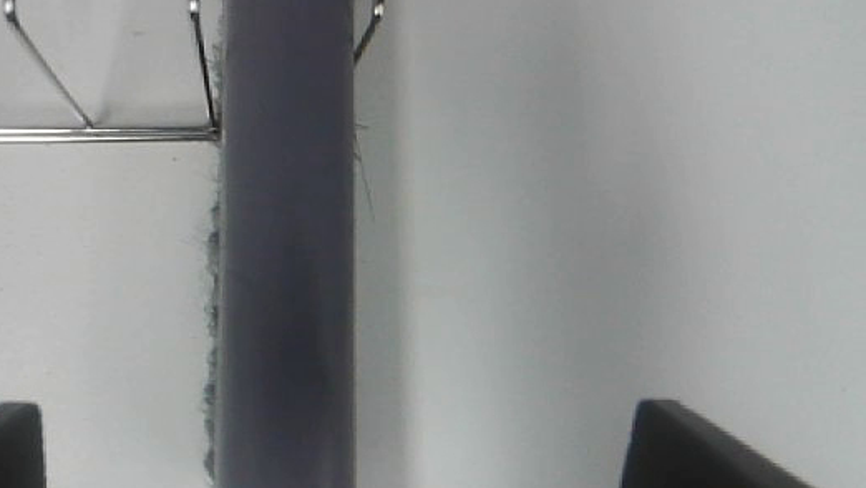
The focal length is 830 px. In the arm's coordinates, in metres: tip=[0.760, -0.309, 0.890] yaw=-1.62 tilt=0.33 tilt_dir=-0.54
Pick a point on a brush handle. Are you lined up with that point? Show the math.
Brush handle: at (287, 306)
Where the gripper would land: (296, 385)
Error right in the image ≈ -0.002 m
Error up in the image ≈ 0.015 m
Image right, in the arm's axes = (cos(yaw), sin(yaw)) = (cos(-1.62), sin(-1.62)) = (-0.049, -0.999)
Image up, in the arm's axes = (-sin(yaw), cos(yaw)) = (0.999, -0.049)
Move = error right × image right + error up × image up = -0.002 × (-0.049, -0.999) + 0.015 × (0.999, -0.049) = (0.015, 0.001) m
Target = tip + move = (0.760, -0.309) + (0.015, 0.001) = (0.775, -0.308) m
Distance to move = √(0.015² + 0.001²) = 0.015 m
Lined up (within 0.02 m)? 0.015 < 0.02, so yes
